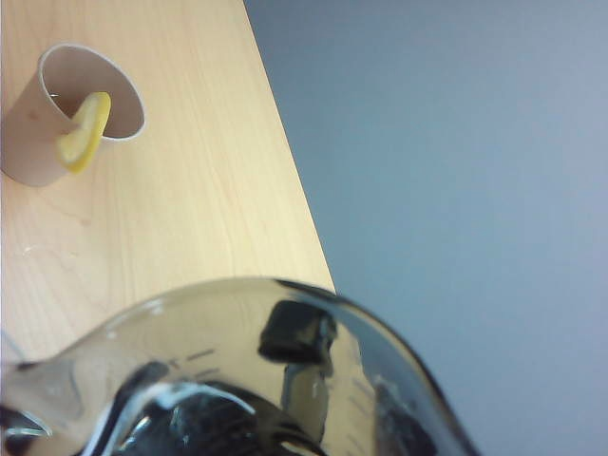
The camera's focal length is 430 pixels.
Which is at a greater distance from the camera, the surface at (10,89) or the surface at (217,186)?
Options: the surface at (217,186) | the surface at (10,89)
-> the surface at (217,186)
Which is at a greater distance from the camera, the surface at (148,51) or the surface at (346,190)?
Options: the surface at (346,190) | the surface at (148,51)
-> the surface at (346,190)
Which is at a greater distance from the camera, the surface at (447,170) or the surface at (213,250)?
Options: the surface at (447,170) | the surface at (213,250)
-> the surface at (447,170)
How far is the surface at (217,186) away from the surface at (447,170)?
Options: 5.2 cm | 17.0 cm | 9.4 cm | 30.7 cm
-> 30.7 cm
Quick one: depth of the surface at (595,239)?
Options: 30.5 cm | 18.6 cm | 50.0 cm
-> 50.0 cm
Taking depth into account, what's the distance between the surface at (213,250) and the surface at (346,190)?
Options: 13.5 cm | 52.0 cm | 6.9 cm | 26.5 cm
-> 26.5 cm
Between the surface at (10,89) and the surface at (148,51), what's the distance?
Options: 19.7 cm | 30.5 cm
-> 19.7 cm
